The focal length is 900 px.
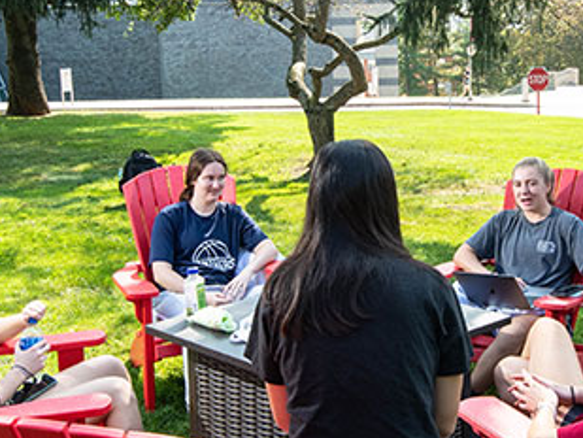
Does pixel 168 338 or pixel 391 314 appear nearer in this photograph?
pixel 391 314

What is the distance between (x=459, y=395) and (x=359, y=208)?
1.80ft

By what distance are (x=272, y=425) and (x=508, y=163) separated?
9678mm

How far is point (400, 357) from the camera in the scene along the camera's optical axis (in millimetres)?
2001

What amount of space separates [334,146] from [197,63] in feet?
137

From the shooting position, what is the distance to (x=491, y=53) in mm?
8806

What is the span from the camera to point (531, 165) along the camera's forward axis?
4468 mm

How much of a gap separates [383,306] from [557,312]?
7.86 feet

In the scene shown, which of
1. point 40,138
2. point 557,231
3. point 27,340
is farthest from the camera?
point 40,138

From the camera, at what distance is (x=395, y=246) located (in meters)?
2.09

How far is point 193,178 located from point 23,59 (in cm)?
1714

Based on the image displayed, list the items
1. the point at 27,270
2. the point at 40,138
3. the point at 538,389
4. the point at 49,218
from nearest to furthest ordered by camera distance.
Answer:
the point at 538,389, the point at 27,270, the point at 49,218, the point at 40,138

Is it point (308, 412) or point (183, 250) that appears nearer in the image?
point (308, 412)

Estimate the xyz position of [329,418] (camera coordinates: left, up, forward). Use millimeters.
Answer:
(-88, -453, 2038)

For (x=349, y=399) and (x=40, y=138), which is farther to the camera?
(x=40, y=138)

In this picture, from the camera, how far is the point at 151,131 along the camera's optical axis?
1767 centimetres

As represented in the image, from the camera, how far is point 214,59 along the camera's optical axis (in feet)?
141

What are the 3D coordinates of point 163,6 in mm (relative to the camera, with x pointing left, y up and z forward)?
(1596, 2714, 11969)

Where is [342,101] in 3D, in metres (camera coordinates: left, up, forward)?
(-0.67, 1.50, 11.48)

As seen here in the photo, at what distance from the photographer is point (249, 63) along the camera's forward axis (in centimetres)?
4341

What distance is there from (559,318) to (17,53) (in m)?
18.4

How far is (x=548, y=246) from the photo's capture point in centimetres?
447

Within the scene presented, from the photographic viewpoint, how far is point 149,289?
4588mm
